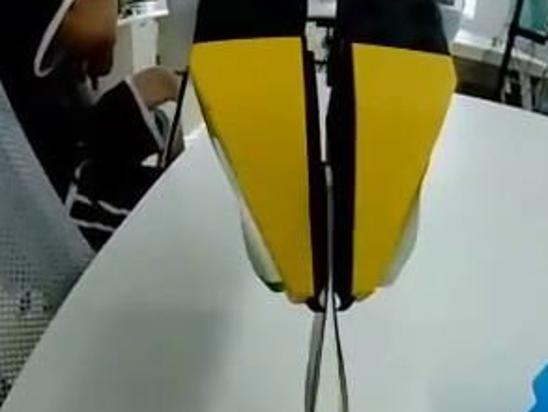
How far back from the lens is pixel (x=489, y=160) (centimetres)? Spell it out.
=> Thirty-nine centimetres.
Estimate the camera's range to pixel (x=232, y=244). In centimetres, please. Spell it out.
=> Twenty-five centimetres.
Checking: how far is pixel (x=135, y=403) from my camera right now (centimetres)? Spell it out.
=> Fifteen centimetres.
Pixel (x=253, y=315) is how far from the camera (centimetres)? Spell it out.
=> Twenty centimetres.
